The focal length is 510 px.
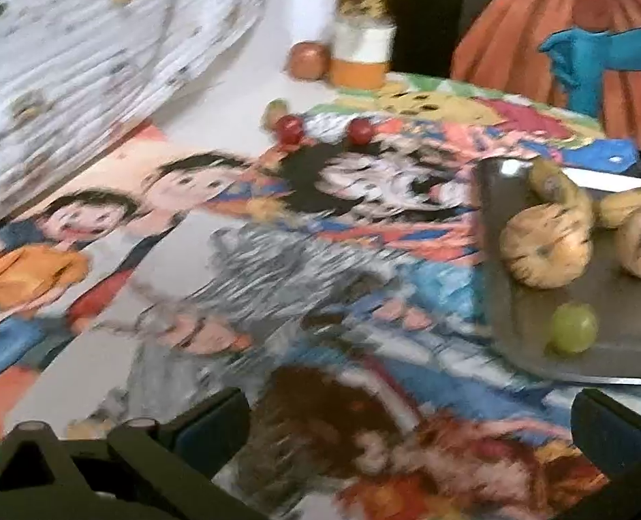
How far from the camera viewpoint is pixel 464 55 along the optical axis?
884mm

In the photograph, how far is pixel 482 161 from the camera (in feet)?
1.455

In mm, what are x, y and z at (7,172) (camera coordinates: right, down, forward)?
(-213, -58, 289)

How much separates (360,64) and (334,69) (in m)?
0.039

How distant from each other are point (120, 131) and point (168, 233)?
5.66 inches

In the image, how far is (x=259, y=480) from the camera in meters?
0.167

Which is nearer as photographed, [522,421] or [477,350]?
[522,421]

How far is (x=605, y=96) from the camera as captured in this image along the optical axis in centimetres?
82.5

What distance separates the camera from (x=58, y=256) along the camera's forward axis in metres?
0.299

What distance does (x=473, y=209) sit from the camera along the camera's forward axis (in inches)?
15.08

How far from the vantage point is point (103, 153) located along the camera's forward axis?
0.405 metres

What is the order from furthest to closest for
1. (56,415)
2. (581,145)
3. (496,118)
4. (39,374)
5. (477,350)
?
(496,118) > (581,145) > (477,350) > (39,374) > (56,415)

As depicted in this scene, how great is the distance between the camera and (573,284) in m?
0.292

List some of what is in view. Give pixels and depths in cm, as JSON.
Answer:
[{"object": "round fruit", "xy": [308, 59], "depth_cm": 68.9}, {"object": "jar", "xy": [362, 52], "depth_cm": 63.5}, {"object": "green fruit", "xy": [573, 327], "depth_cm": 23.0}, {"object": "cartoon-print cloth", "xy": [200, 275], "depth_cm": 28.4}]

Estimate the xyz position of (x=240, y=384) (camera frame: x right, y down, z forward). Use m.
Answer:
(-0.036, 0.054, 0.215)

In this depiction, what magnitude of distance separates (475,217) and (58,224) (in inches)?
12.21

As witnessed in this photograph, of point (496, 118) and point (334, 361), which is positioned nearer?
point (334, 361)

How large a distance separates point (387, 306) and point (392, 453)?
9.7 cm
